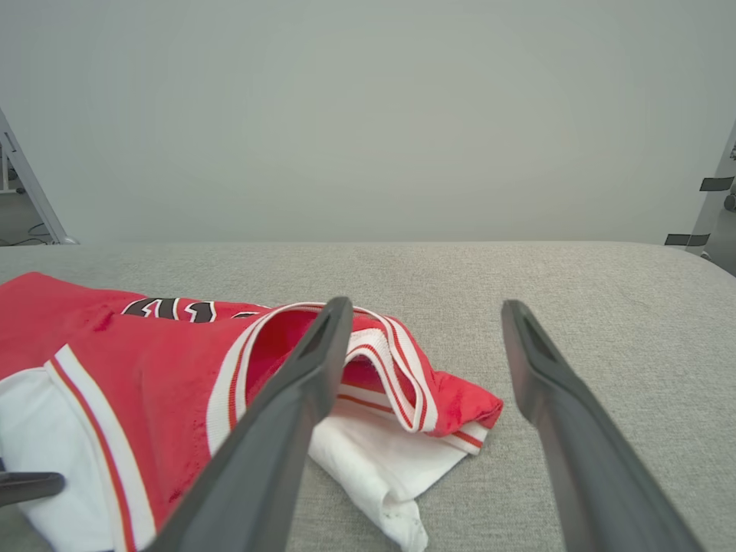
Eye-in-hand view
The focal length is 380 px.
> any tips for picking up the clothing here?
Pinch a raised fold of the fabric and lift slowly so it doesn't slip or snag.
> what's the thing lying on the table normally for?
It looks like a sports jersey, which is worn on the upper body for playing or supporting a team.
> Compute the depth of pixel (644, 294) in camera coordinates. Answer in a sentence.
In camera coordinates, pixel (644, 294) has a depth of 12.2 in.
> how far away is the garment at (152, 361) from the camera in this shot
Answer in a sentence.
The depth of the garment at (152, 361) is 9.2 in.
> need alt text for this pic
A crumpled red and white jersey on a grey surface, seen between two dark gripper fingers.
